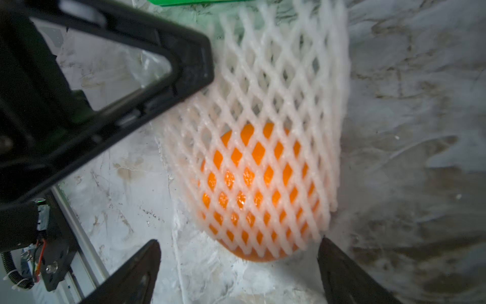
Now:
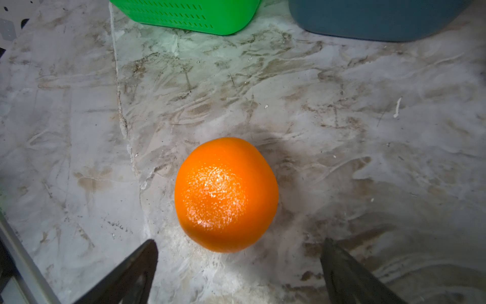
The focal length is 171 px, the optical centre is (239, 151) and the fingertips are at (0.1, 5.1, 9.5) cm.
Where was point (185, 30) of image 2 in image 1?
[203, 3]
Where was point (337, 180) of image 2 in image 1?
[400, 169]
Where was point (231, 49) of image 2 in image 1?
[256, 15]
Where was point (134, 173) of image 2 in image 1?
[163, 163]
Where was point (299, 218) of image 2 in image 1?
[345, 216]
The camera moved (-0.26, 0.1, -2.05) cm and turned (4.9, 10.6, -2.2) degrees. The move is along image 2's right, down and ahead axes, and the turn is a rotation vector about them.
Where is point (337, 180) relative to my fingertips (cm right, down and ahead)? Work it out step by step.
Match in image 1: (400, 169)
Lens distortion: small
Without the rotation = (400, 169) rotated by (-4.9, -10.6, 2.2) degrees = (349, 185)
Parallax in x = 349 - 337 = 12 px
Pixels from centre = 349 - 239 = 110 px
Depth = (focal length * move right - pixels from centre * move ahead) / parallax = (171 * (-0.26) - 110 * (-2.05)) / 12 = (-44.46 - (-225.5)) / 12 = 181.04 / 12 = 15.1 cm
Right of the camera = (x - centre x) * depth / focal length = (337 - 239) * 15.1 / 171 = 8.7 cm
Down from the camera = (y - centre y) * depth / focal length = (180 - 151) * 15.1 / 171 = 2.6 cm
From the fingertips = (right, down, depth) - fingertips = (8.7, 2.6, 15.1) - (0.1, 5.1, 9.5) = (8.6, -2.5, 5.6) cm
If I closed now, would that point be between the fingertips? no
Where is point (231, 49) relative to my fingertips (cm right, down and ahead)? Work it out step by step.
Match in image 1: (256, 15)
Lens distortion: small
Without the rotation = (256, 15) rotated by (-4.9, -10.6, 2.2) degrees = (229, 38)
Parallax in y = 38 - 49 = -11 px
Pixels from centre = 38 - 151 = -113 px
Depth = (focal length * move down - pixels from centre * move ahead) / parallax = (171 * 0.1 - (-113) * (-2.05)) / (-11) = (17.1 - 231.65) / (-11) = -214.55 / (-11) = 19.5 cm
Right of the camera ~ -0.9 cm
Down from the camera ~ -10.8 cm
From the fingertips = (right, down, depth) - fingertips = (-0.9, -10.8, 19.5) - (0.1, 5.1, 9.5) = (-1.0, -15.9, 10.0) cm
If I closed now, would that point be between the fingertips? no
